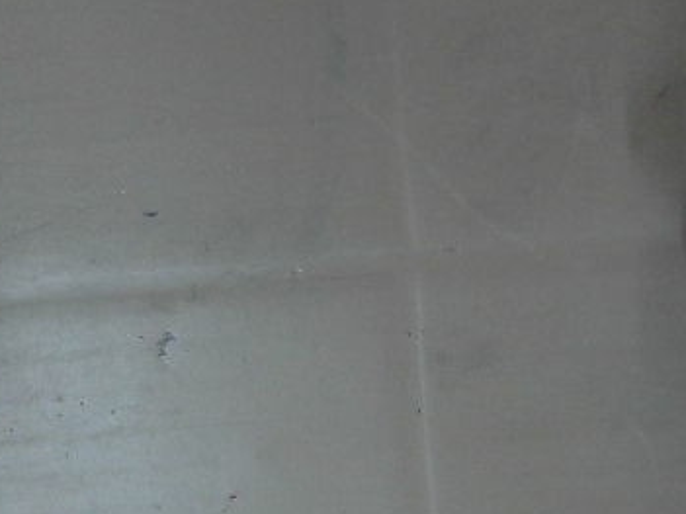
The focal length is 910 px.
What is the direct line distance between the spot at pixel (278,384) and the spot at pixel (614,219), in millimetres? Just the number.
176
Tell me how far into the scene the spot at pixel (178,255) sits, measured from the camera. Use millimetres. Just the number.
430
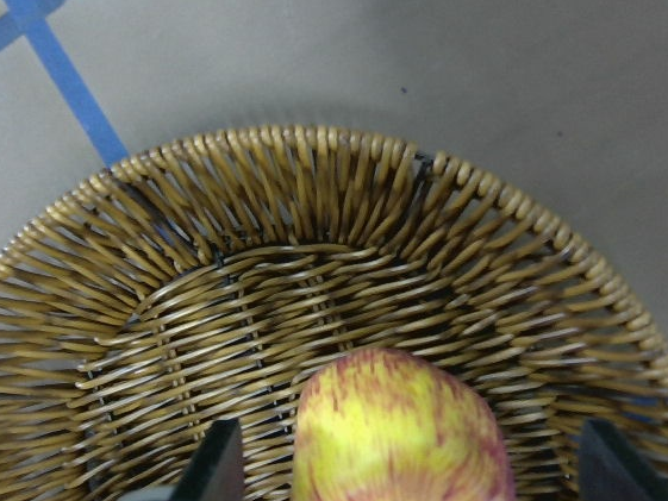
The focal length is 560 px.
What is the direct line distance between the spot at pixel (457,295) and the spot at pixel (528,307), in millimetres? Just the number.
25
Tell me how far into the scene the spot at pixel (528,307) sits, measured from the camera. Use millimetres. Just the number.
197
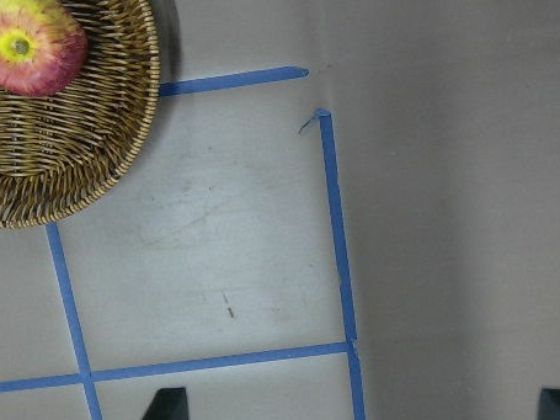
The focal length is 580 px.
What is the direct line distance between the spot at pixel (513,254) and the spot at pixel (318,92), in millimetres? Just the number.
209
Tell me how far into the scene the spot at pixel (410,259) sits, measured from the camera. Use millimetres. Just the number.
472
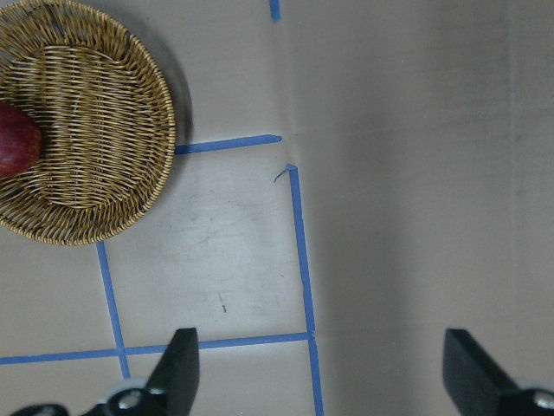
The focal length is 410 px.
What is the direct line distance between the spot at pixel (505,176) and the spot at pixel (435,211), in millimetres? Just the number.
81
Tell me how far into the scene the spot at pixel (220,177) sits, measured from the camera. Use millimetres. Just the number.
449
